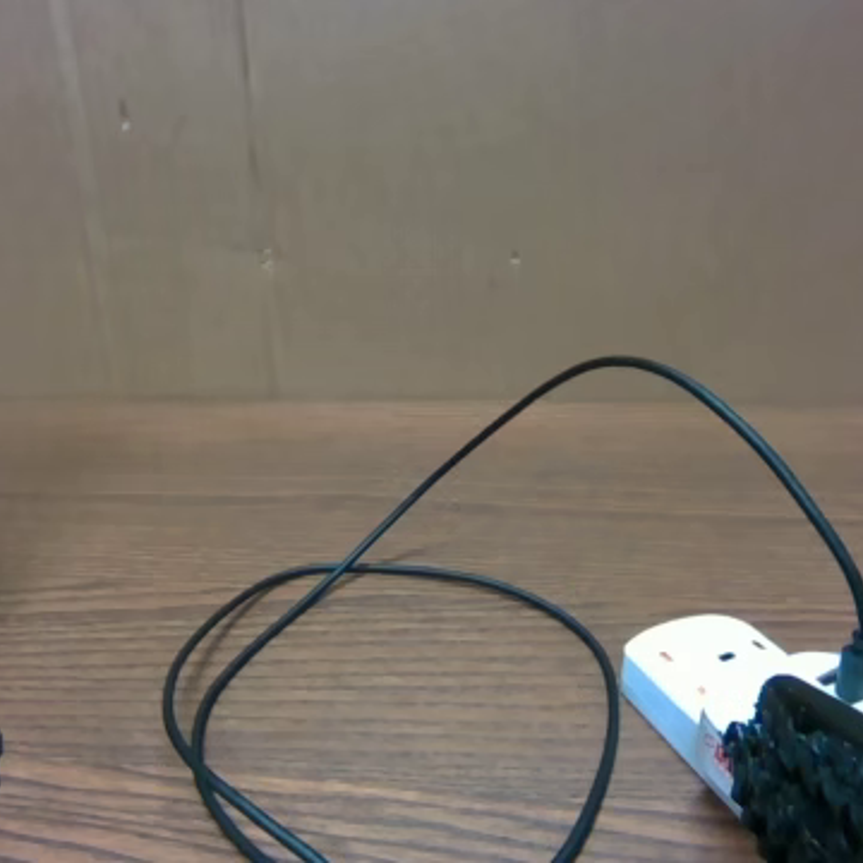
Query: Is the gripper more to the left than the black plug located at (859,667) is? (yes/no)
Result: yes
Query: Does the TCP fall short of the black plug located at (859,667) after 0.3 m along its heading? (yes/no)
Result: no
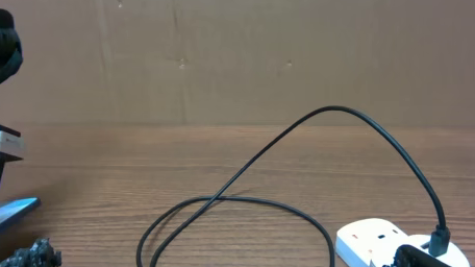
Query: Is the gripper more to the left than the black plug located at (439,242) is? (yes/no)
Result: yes
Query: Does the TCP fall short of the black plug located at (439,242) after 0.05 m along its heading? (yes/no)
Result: yes
